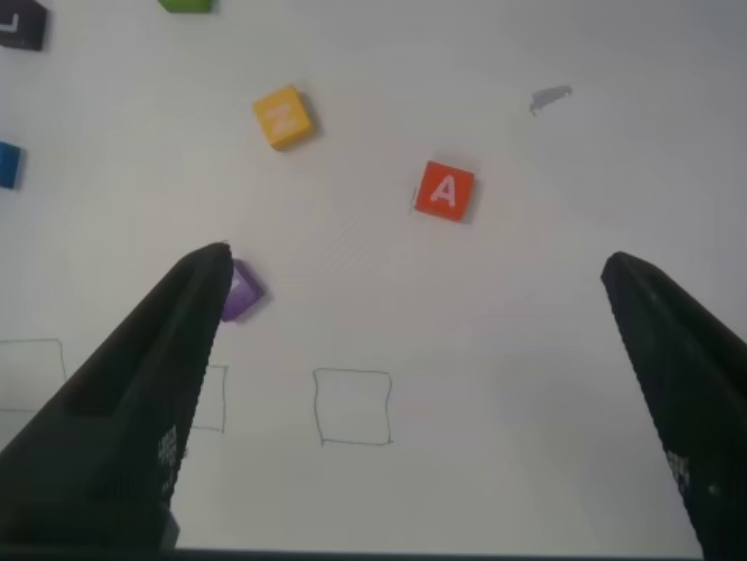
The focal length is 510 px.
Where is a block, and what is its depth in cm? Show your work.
Location: (282, 116)
Endpoints: (271, 94), (296, 142)
Span in pixels = √((296 − 271)² + (142 − 94)²) = 54 px
Real span ≈ 3.4 cm
Depth = focal length × real span / span in pixels = 510 × 3.4 / 54 = 32.1 cm
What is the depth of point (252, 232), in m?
0.334
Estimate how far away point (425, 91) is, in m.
0.326
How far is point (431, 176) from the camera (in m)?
0.310
